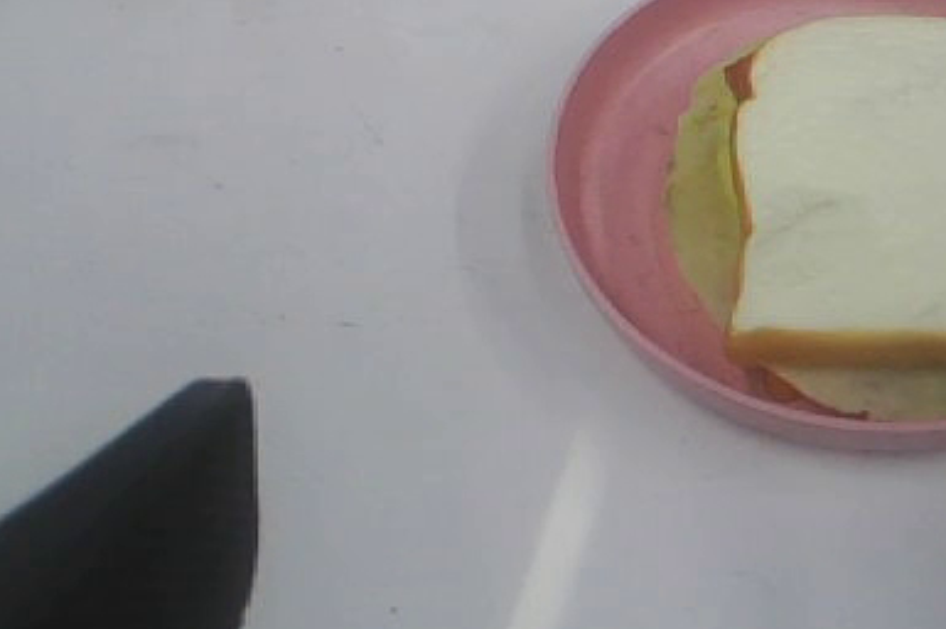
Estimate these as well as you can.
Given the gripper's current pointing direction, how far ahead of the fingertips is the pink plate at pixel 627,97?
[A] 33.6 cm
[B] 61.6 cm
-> A
